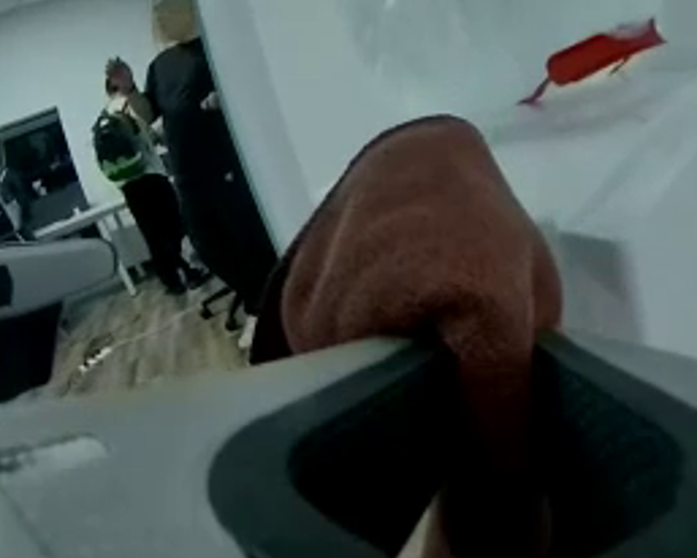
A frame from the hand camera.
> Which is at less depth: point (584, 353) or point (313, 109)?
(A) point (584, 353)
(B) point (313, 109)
A
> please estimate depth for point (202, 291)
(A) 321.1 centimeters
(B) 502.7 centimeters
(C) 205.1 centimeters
A
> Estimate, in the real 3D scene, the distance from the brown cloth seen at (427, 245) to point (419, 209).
1.0 centimeters.
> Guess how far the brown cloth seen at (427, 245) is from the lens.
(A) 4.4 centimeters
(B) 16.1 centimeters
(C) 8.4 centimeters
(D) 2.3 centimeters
C
